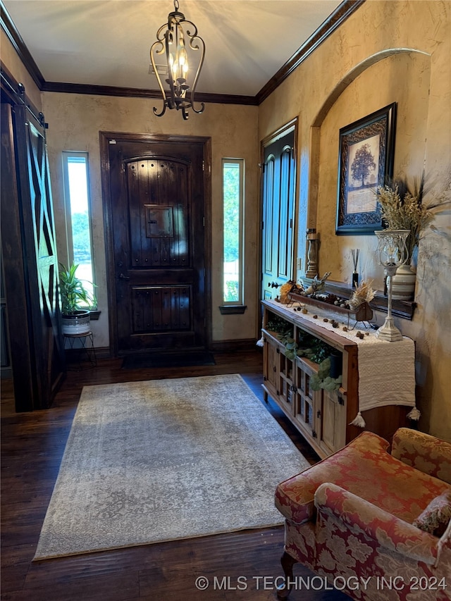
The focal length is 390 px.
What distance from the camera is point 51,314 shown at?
3.61 m

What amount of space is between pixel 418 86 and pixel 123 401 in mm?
3144

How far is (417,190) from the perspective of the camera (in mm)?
2123

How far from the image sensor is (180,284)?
4.75 meters

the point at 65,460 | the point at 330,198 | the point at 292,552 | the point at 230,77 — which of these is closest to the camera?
the point at 292,552

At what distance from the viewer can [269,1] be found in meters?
2.60

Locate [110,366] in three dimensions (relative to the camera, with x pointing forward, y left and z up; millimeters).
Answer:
(4387, 1302, -745)

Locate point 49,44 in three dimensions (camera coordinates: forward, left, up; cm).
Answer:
(322, 147, 214)

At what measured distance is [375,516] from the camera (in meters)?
1.23

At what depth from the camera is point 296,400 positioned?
109 inches

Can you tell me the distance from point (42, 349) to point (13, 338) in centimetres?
24

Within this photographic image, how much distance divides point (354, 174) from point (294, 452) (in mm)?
1983

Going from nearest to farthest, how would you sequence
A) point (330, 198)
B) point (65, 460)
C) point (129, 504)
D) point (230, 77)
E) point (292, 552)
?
point (292, 552) → point (129, 504) → point (65, 460) → point (330, 198) → point (230, 77)

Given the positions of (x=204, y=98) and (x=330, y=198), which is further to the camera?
(x=204, y=98)

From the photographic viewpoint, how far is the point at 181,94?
2195 millimetres

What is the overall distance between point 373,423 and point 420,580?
3.25 feet

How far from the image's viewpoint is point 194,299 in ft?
15.8

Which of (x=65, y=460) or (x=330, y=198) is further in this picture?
(x=330, y=198)

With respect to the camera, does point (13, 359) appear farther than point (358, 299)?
Yes

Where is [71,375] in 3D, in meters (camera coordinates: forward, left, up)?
(4.12, 1.65, -0.80)

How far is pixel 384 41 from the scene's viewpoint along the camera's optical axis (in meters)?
2.28

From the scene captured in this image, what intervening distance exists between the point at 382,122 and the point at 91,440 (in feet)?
9.50

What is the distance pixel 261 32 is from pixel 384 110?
129 centimetres
